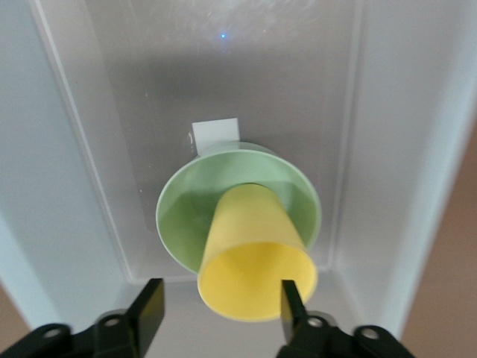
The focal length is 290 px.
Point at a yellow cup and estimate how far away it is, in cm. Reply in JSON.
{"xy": [256, 250], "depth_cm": 24.0}
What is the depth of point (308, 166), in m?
0.245
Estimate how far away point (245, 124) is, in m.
0.225
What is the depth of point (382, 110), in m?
0.194
